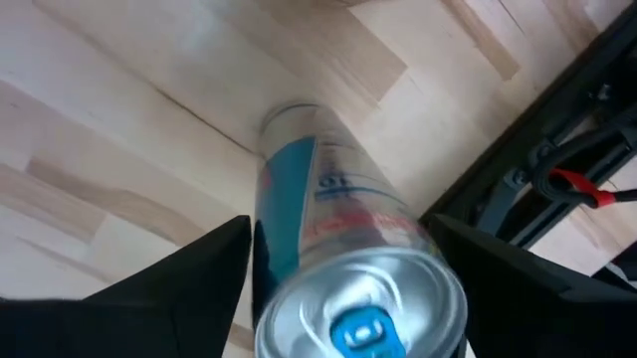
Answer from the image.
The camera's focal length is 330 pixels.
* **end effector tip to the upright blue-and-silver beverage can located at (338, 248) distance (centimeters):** 4
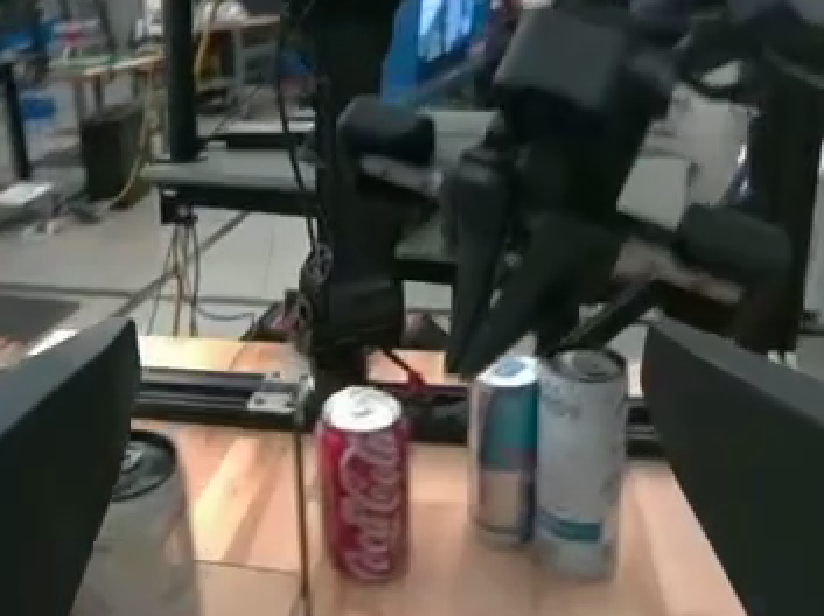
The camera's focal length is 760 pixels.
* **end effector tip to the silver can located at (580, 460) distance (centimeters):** 44
